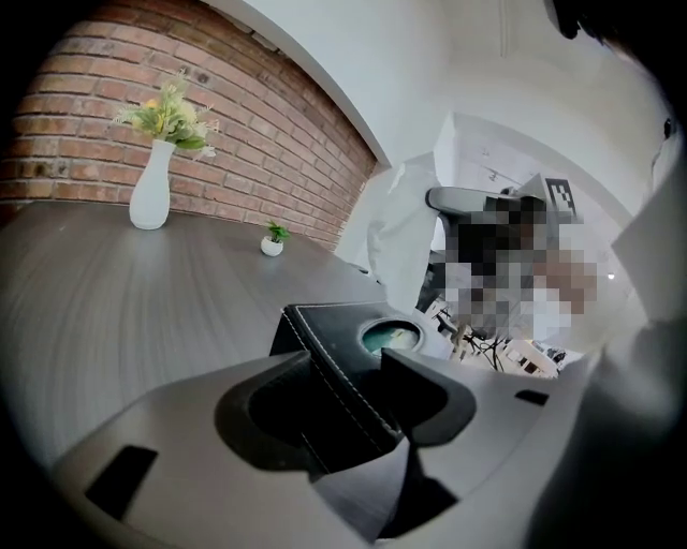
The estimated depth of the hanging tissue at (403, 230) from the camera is 17.4 cm.
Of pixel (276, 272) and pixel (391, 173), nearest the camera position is pixel (276, 272).
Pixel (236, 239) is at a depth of 42.4 cm.
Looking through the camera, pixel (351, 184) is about 98.7 cm away.
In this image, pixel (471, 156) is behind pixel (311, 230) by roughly 106.5 cm.
